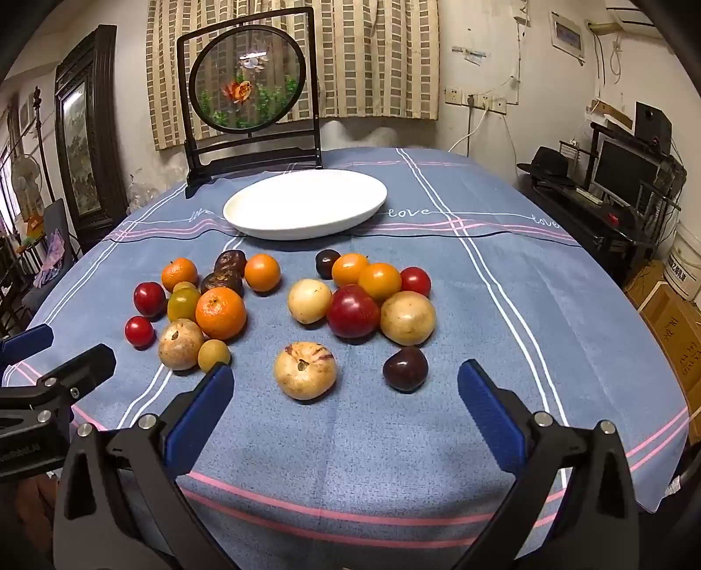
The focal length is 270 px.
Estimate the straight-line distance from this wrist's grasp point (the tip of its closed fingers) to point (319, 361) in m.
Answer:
0.04

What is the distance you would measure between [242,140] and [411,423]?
2.273 ft

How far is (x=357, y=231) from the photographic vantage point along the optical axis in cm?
35.6

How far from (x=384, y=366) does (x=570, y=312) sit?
0.722ft

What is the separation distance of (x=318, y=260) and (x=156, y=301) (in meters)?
0.18

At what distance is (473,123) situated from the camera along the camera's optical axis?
1049 millimetres

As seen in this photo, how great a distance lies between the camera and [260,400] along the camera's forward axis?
0.563ft

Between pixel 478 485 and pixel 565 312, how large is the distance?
207mm

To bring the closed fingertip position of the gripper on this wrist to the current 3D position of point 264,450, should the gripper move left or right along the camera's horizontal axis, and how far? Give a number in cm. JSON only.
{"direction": "left", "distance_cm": 5.2}

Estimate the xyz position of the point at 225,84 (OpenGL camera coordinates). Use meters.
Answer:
(-0.298, 0.496, -0.473)

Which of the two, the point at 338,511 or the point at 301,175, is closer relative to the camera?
the point at 338,511

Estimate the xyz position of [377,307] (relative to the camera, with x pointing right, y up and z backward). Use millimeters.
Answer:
(24, -16, -207)

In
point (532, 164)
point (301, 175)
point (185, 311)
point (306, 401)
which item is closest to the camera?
point (306, 401)

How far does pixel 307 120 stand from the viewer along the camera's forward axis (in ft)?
3.53

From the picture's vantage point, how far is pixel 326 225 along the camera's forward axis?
310 mm

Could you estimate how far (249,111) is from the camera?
0.53 m

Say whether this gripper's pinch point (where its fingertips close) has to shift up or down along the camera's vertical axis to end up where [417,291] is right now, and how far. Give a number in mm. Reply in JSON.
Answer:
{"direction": "up", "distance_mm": 32}

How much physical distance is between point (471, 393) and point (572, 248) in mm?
384

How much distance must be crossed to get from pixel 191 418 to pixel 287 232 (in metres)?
0.26

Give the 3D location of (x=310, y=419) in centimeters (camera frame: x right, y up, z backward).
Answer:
(-2.4, -8.7, -16.1)

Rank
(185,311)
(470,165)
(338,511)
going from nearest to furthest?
(338,511), (185,311), (470,165)

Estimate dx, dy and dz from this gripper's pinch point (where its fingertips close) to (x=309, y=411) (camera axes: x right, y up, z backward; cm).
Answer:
(-2.6, -4.8, -3.7)

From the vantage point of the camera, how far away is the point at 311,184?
1.608 feet

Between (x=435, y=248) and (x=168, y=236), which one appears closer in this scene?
(x=435, y=248)

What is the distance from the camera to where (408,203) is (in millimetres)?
417

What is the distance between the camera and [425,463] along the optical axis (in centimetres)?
13.1
